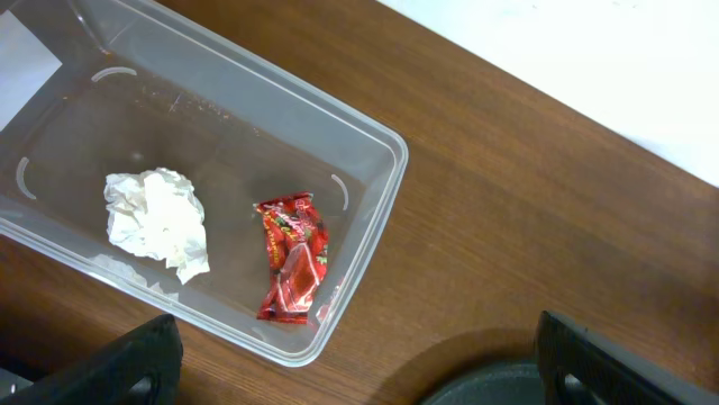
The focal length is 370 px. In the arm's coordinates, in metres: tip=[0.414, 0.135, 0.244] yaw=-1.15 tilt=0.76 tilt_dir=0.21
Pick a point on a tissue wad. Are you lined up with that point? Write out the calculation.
Tissue wad: pixel (155, 228)
Where the gripper would land if it went straight down: (307, 315)
Offset right in the image ≈ -0.126 m
Offset up in the image ≈ 0.066 m
Image right, in the arm's axes = (cos(yaw), sin(yaw)) = (cos(-1.15), sin(-1.15)) = (0.408, -0.913)
Image up, in the arm's axes = (-sin(yaw), cos(yaw)) = (0.913, 0.408)
Move = offset right × image right + offset up × image up = -0.126 × (0.408, -0.913) + 0.066 × (0.913, 0.408) = (0.009, 0.142) m
Target = tip + move = (0.414, 0.135) + (0.009, 0.142) = (0.423, 0.277) m
Length of the move = √(0.009² + 0.142²) = 0.142 m
Lined up (within 0.02 m)? 0.142 ≥ 0.02, so no
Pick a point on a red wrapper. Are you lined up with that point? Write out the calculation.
Red wrapper: pixel (296, 231)
Where the gripper would land if it went straight down: (307, 315)
Offset right in the image ≈ -0.013 m
Offset up in the image ≈ 0.072 m
Image right, in the arm's axes = (cos(yaw), sin(yaw)) = (cos(-1.15), sin(-1.15)) = (0.408, -0.913)
Image up, in the arm's axes = (-sin(yaw), cos(yaw)) = (0.913, 0.408)
Move = offset right × image right + offset up × image up = -0.013 × (0.408, -0.913) + 0.072 × (0.913, 0.408) = (0.060, 0.041) m
Target = tip + move = (0.414, 0.135) + (0.060, 0.041) = (0.474, 0.176) m
Length of the move = √(0.060² + 0.041²) = 0.073 m
Lined up (within 0.02 m)? 0.073 ≥ 0.02, so no
